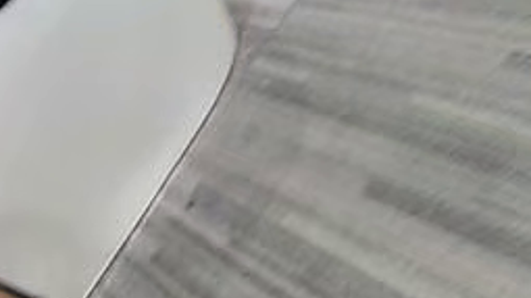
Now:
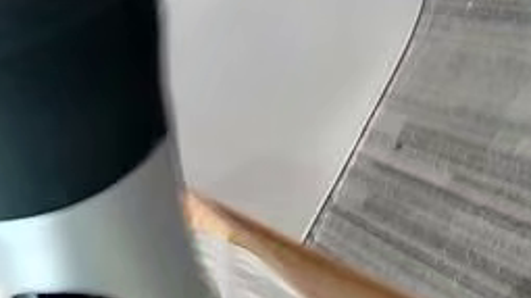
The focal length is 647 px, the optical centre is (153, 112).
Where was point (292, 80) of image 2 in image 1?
[101, 131]
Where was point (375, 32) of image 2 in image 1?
[184, 93]
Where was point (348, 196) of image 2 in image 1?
[140, 247]
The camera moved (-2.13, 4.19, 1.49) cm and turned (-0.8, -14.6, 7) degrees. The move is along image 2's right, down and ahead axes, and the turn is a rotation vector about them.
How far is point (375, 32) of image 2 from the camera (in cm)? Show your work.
Match in image 1: (184, 93)
Lens distortion: small
Corrected for the turn = (184, 93) rotated by (0.8, 14.6, -7) degrees = (351, 69)
Shift in y = 69 - 32 = 37 px
Pixels from centre = 69 - 112 = -43 px
Depth = (focal length · move down - pixels from centre · move ahead) / shift = (647 · 4.19 - (-43) · 1.49) / 37 = (2710.93 - (-64.07)) / 37 = 2775 / 37 = 75.0 cm
